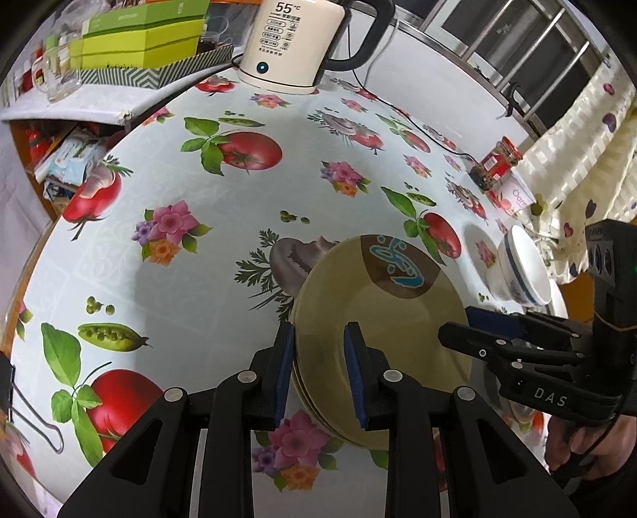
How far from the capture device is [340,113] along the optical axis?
1.111 feet

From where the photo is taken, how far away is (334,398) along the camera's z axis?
114mm

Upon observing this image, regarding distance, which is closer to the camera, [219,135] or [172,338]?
[172,338]

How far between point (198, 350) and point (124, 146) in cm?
21.4

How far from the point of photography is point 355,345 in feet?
0.32

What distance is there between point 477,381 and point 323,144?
1.046 ft

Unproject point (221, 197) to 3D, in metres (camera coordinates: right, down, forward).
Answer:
(-0.077, -0.057, 0.183)

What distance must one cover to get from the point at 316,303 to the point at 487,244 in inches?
13.36

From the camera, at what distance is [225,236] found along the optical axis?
0.17m

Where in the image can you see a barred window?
(517, 52)

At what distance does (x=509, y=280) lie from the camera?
22.0cm

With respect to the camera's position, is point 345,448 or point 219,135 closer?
point 345,448

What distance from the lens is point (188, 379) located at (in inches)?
4.68

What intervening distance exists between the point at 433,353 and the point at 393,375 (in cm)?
10.0

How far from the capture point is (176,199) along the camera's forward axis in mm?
168

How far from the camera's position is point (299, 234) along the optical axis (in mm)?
194

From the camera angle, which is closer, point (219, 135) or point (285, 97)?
point (219, 135)

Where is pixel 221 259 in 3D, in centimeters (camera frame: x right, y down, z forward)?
(-6.6, -0.6, 16.1)
